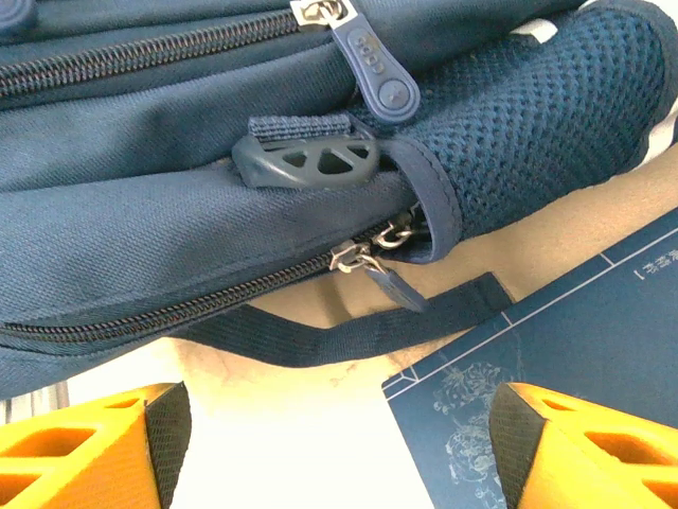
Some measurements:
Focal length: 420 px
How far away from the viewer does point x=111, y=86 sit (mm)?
125 mm or so.
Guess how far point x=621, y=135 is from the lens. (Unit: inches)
Estimated at 5.8 in.
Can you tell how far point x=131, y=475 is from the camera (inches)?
About 2.8 in from the camera.
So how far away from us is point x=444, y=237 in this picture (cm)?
13.5 cm.
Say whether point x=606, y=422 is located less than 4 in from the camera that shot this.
Yes
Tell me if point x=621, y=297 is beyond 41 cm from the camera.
No
